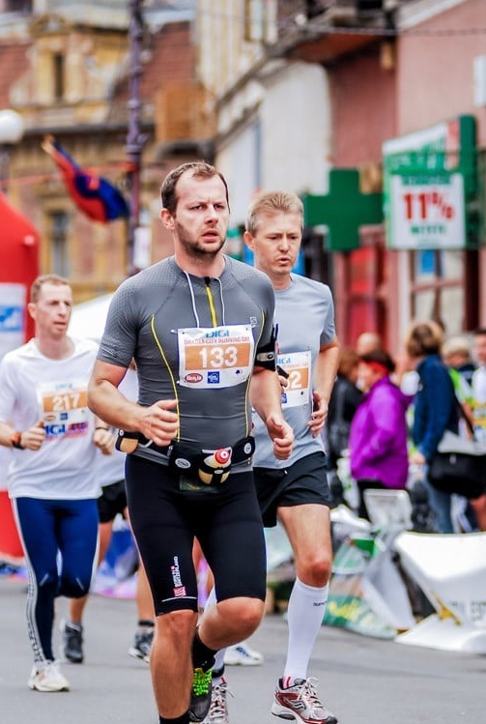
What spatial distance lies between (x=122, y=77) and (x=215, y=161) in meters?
25.5

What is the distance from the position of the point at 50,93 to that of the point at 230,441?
5792 centimetres

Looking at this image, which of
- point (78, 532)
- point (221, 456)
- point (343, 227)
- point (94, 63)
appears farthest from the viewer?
point (94, 63)

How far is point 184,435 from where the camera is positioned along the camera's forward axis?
22.3 feet

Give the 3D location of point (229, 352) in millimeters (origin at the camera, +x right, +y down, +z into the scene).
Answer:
(-43, -31, 6845)

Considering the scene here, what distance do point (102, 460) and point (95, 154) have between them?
48713mm

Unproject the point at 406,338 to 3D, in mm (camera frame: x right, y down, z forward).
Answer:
(1130, -160, 14843)

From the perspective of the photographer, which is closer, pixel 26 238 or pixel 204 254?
pixel 204 254

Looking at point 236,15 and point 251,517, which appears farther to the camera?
point 236,15

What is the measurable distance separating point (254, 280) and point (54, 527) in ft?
11.6

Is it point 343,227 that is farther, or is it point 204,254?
point 343,227

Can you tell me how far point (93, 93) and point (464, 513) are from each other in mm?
48111

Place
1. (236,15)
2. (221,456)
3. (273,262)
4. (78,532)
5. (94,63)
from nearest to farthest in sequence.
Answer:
(221,456) < (273,262) < (78,532) < (236,15) < (94,63)

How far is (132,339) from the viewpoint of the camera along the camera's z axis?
6.77 meters

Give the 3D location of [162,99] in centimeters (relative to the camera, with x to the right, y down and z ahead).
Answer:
(-158, -517, 4231)

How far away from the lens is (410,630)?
12907mm

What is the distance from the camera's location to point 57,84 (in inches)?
2525

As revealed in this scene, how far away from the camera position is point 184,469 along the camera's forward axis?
6792 mm

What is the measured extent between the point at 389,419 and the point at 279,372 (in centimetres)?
610

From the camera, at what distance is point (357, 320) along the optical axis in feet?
84.7

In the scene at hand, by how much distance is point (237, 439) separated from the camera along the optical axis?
6884 millimetres

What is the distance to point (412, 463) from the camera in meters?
14.8

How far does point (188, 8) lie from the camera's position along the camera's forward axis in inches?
2529
